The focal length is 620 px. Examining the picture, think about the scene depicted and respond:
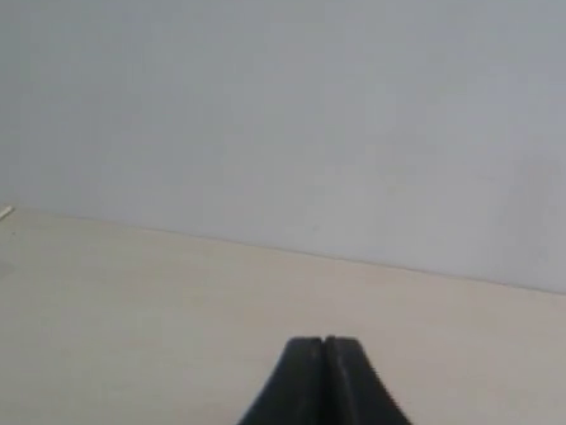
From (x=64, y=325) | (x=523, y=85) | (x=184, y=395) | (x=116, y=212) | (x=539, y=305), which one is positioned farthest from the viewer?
(x=116, y=212)

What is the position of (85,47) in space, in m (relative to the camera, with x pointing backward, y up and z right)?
(-0.643, 0.165, -0.196)

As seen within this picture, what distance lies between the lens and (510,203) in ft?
2.151

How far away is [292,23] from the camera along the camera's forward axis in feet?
1.983

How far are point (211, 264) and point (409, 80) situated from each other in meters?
0.281

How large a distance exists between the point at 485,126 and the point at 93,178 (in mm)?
428

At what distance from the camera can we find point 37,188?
73.0 centimetres

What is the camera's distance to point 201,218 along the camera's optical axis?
71.9 centimetres

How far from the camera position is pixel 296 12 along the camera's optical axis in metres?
0.599

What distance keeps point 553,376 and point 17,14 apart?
2.014ft

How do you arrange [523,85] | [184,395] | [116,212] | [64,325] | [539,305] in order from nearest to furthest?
[184,395] → [64,325] → [523,85] → [539,305] → [116,212]

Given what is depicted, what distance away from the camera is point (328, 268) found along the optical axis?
0.692 meters

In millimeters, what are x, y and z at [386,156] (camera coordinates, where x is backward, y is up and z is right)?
(-651, 59, 109)

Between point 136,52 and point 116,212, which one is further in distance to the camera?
point 116,212

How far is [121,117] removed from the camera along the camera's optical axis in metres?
0.674

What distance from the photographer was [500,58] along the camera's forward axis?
590 mm

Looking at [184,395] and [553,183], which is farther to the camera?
[553,183]

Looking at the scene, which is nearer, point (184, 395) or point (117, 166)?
point (184, 395)

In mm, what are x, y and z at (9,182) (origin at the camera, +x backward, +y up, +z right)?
(-731, 34, -307)

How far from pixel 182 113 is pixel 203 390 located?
29.9 cm

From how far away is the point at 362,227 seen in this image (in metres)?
0.694

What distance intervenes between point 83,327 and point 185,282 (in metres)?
0.116

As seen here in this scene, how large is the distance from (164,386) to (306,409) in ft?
1.403
